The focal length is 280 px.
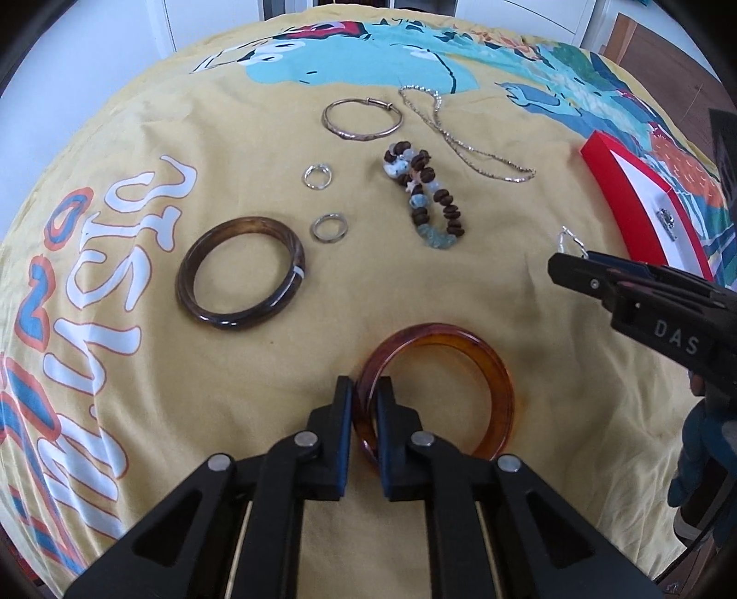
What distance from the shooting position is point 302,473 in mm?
67

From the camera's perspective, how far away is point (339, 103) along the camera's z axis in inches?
8.45

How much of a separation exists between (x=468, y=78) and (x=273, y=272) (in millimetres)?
373

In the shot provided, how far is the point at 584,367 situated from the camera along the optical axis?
0.431 feet

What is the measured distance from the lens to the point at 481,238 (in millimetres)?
163

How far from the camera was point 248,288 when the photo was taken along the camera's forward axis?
142mm

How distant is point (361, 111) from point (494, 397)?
24.9 centimetres

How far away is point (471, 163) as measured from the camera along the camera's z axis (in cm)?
19.0

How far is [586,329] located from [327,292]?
0.538ft

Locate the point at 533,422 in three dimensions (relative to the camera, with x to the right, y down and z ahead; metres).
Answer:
(0.087, 0.058, 0.119)

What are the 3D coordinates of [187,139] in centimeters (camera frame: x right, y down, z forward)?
(-16.3, -15.7, 18.6)

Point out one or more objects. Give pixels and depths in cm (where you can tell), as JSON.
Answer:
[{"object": "dark brown bangle", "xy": [240, 272]}, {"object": "cloth", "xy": [529, 295], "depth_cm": 15.0}, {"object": "thin metal bangle", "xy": [362, 117]}, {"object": "beaded bracelet", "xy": [424, 194]}, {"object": "silver chain necklace", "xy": [451, 140]}, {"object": "amber bangle", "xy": [488, 368]}]

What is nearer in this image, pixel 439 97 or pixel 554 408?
pixel 554 408

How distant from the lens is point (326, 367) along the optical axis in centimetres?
12.7

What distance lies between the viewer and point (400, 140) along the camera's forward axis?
197mm

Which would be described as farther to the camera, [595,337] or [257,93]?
[257,93]

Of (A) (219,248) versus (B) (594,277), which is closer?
(B) (594,277)

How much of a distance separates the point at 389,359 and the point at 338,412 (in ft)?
0.124
